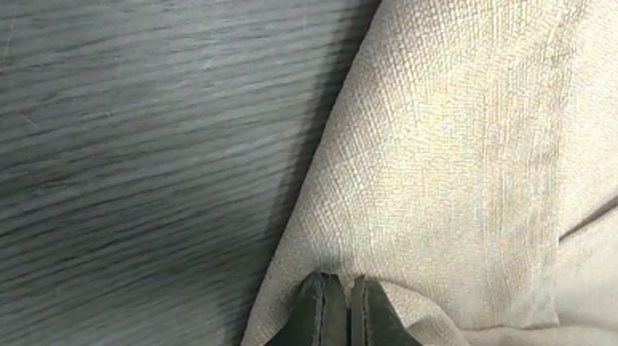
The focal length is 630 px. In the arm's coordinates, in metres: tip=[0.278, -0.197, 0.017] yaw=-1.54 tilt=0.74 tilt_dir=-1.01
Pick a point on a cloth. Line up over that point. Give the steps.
Cloth: at (575, 82)
Going straight down, the gripper lands at: (328, 277)
Error right in the picture ≈ 0.083 m
Error up in the picture ≈ 0.033 m
Picture right, in the arm's axes = (cos(yaw), sin(yaw)) = (cos(-1.54), sin(-1.54)) = (0.031, -1.000)
Picture up, in the arm's axes = (-sin(yaw), cos(yaw)) = (1.000, 0.031)
Move = error right · picture right + error up · picture up = 0.083 · (0.031, -1.000) + 0.033 · (1.000, 0.031) = (0.036, -0.082) m
Target = tip + move = (0.278, -0.197) + (0.036, -0.082) = (0.314, -0.279) m
Length of the move = √(0.036² + (-0.082)²) = 0.090 m
Already lined up (within 0.02 m)? 0.090 ≥ 0.02, so no
